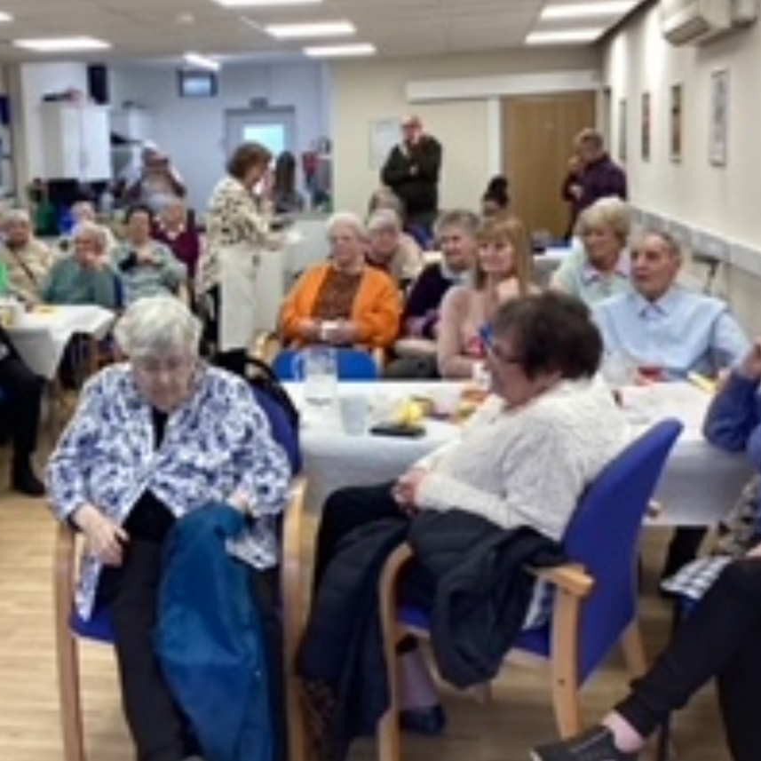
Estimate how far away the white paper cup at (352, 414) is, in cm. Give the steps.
Edges: (354, 393), (354, 435)
Physical size ≈ 10.3 cm
Apparent size = 435 − 393 = 42 px
Focal length ≈ 1140 px
Depth = focal length × physical size / apparent size = 1140 × 10.3 / 42 = 279.6 cm
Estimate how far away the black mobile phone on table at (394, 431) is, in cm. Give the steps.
Edges: (370, 428), (425, 432)
Physical size ≈ 13.4 cm
Apparent size = √((425 − 370)² + (432 − 428)²) = 55 px
Depth = focal length × physical size / apparent size = 1140 × 13.4 / 55 = 277.7 cm
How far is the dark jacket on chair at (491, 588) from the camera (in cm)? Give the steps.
Edges: (466, 511), (466, 687)
Physical size ≈ 33.4 cm
Apparent size = 687 − 511 = 176 px
Depth = focal length × physical size / apparent size = 1140 × 33.4 / 176 = 216.3 cm
